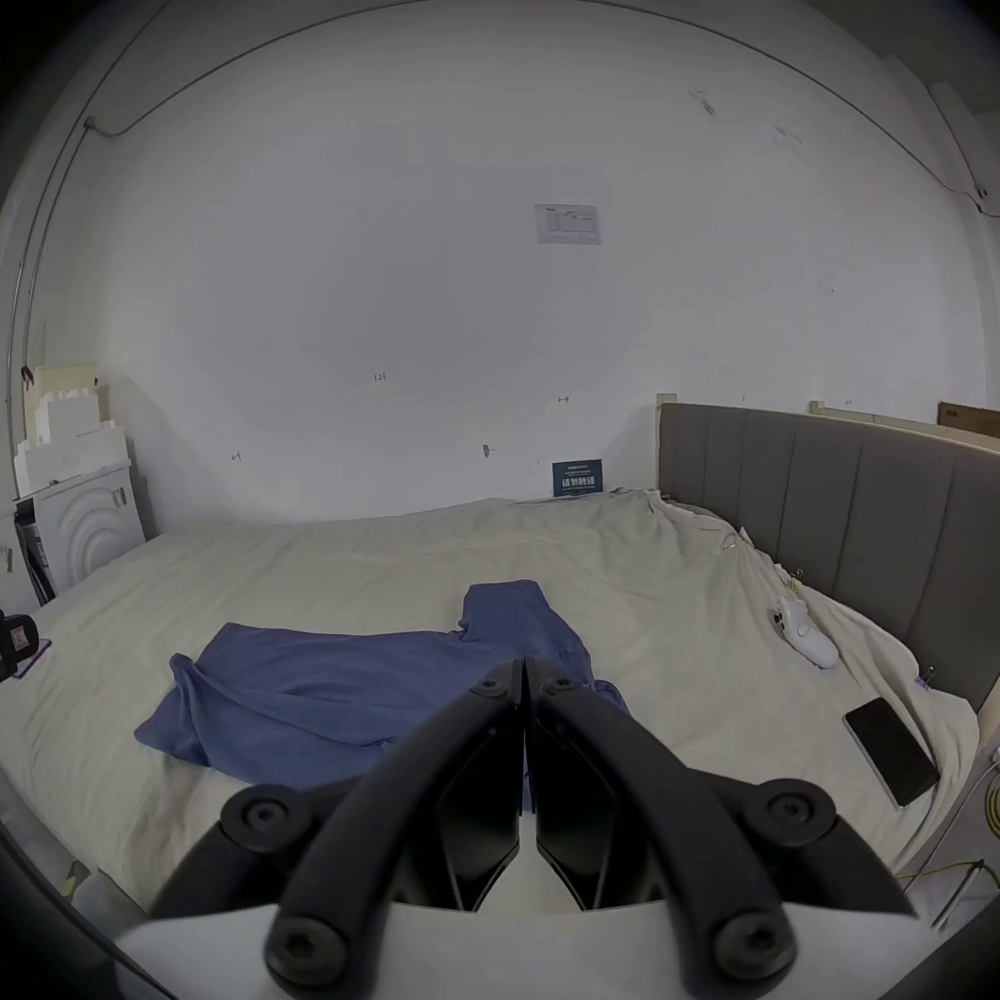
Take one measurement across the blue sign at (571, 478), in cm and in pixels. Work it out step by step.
True span ≈ 17.1 cm
Endpoints: (553, 480), (601, 476)
Apparent span = sqrt((601 - 553)^2 + (480 - 476)^2) = 48 px
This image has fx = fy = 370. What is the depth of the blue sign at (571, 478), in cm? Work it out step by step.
Distance = focal length * true span / apparent span = 370 * 17.1 / 48 = 131.8 cm
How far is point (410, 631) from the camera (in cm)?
54.1
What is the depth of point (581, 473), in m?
1.27
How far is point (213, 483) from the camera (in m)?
1.12
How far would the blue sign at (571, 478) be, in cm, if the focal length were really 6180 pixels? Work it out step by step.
Distance = focal length * true span / apparent span = 6180 * 17.1 / 48 = 2201.6 cm
